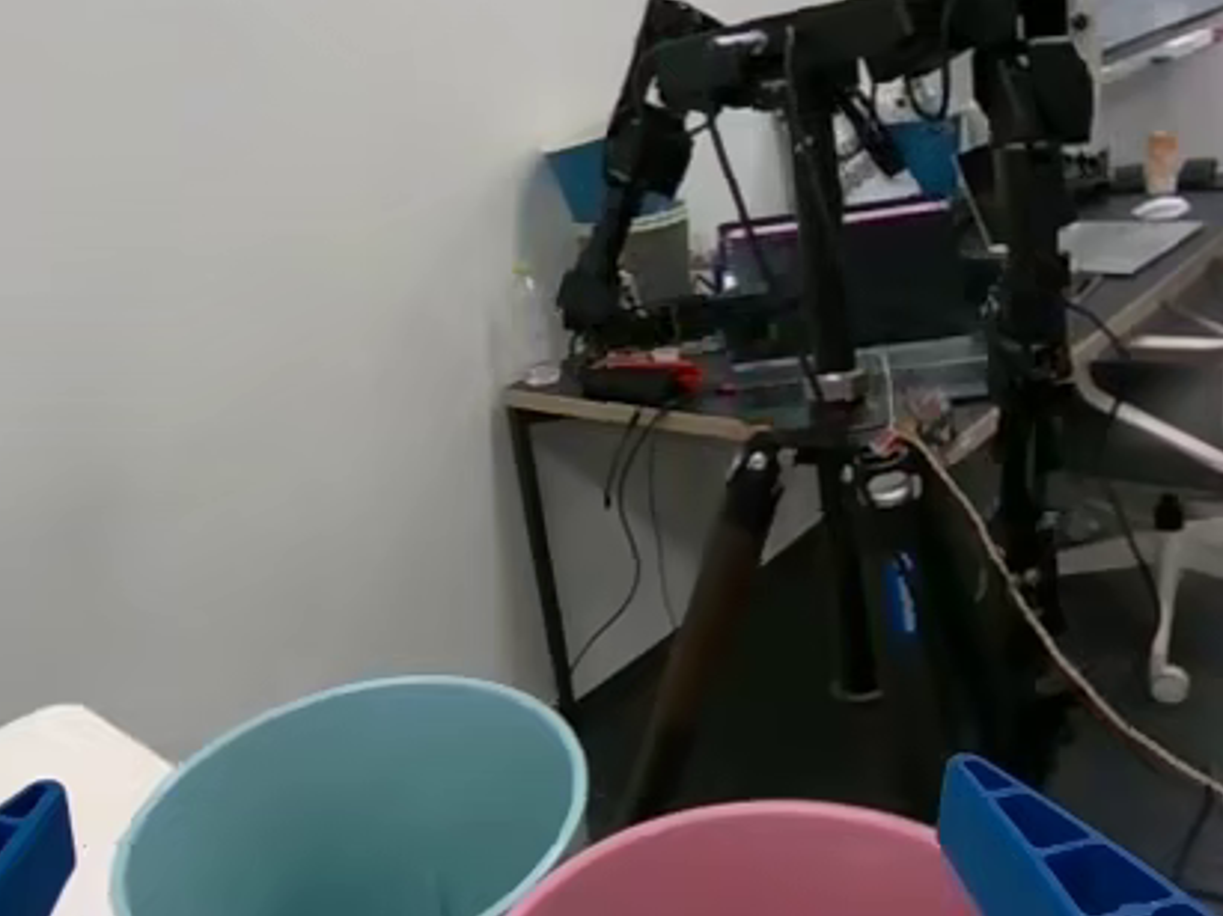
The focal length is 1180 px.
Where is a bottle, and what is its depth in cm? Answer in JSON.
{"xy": [528, 322], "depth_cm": 199.9}
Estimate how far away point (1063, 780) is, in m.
1.888
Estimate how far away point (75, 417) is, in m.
1.498
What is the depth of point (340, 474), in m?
1.793
